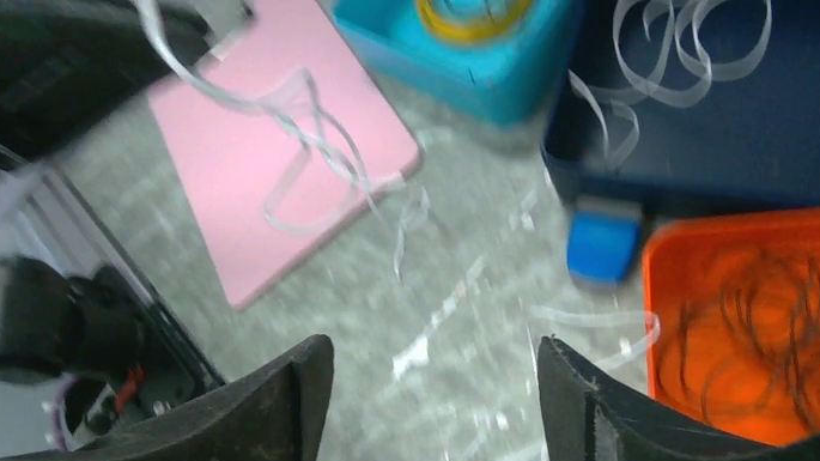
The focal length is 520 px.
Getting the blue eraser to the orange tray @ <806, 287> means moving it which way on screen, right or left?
Right.
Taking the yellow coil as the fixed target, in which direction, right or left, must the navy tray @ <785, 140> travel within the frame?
Left.
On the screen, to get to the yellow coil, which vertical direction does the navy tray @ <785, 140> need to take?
Up.
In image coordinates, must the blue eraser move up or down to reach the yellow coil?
Up.
